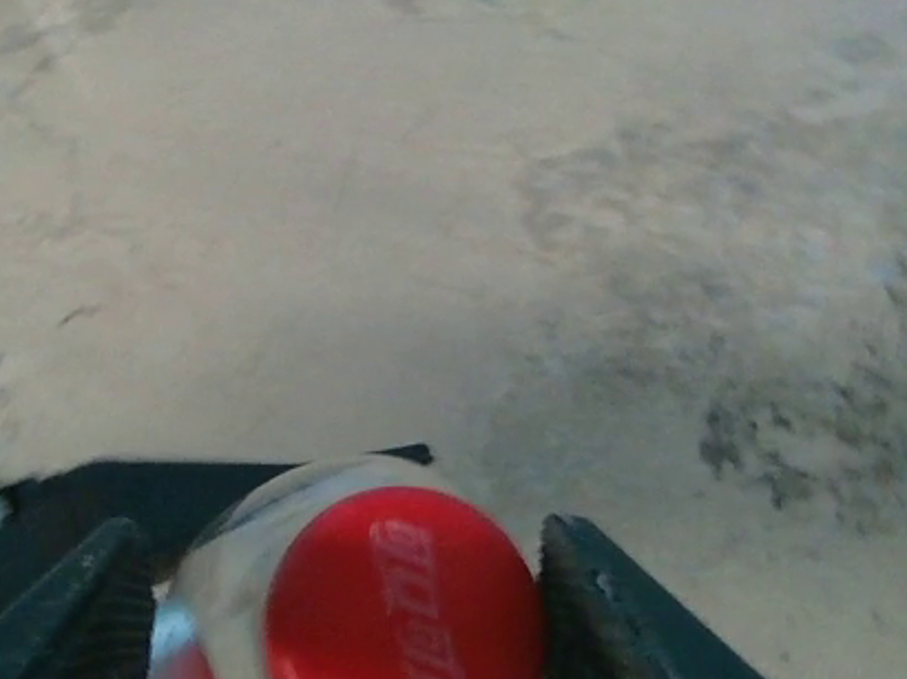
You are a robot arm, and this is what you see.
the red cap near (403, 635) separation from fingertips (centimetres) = 1.3
